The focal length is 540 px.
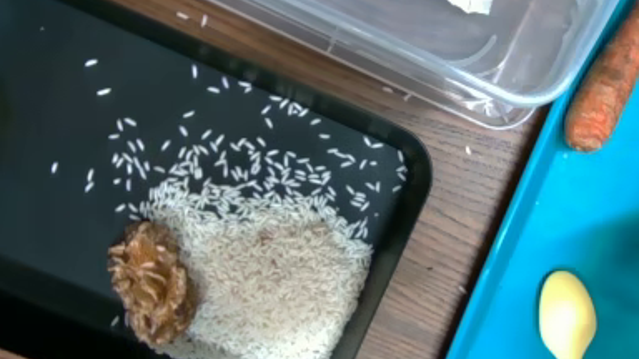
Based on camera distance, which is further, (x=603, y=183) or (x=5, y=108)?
(x=5, y=108)

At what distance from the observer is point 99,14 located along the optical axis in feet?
1.04

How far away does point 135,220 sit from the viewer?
32.4 cm

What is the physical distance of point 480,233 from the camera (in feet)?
1.01

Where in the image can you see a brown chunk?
(153, 281)

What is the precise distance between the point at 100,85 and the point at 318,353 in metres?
0.20

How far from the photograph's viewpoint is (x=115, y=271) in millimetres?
310

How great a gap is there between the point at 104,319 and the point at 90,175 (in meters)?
0.09

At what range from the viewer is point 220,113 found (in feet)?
1.04

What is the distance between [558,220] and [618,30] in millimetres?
108

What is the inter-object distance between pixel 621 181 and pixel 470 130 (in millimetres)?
94

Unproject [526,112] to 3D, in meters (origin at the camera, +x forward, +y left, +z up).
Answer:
(0.297, -0.117, 0.038)

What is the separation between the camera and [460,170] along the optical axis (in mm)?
307

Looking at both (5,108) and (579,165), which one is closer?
(579,165)

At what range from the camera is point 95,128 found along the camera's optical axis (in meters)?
0.32

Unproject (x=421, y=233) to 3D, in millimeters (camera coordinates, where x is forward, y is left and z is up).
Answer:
(311, -60, -32)

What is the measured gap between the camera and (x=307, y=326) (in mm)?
316
